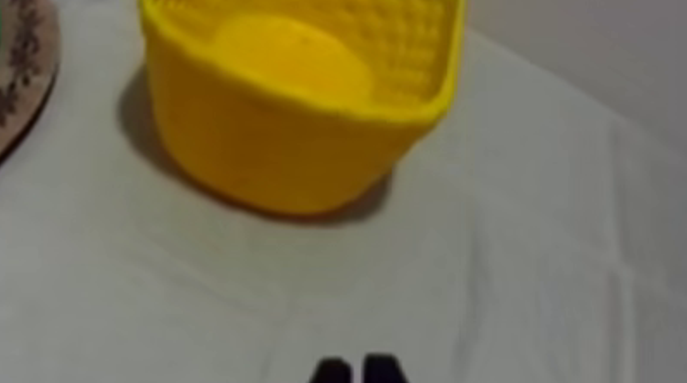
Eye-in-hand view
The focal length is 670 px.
Tell me the distance between the camera and the basket at (283,140).
(A) 345 millimeters
(B) 486 millimeters
Answer:
A
Depth reading at the surface at (201,161)?
(A) 380 millimeters
(B) 818 millimeters
Answer:
A
What's the depth of the surface at (506,12) in this frame?
(A) 322 millimeters
(B) 605 millimeters
(C) 171 millimeters
Answer:
B
From the camera, how far is the surface at (594,318)?
(A) 291 millimeters
(B) 441 millimeters
Answer:
B
If I'm looking through this camera, how far away is the surface at (245,247)?
(A) 716 millimeters
(B) 387 millimeters
Answer:
B
Estimate the camera's range to the surface at (425,263).
(A) 130 millimeters
(B) 235 millimeters
(C) 424 millimeters
Answer:
C
What's the range from the camera to the surface at (211,202)?
(A) 399 millimeters
(B) 176 millimeters
(C) 265 millimeters
Answer:
A
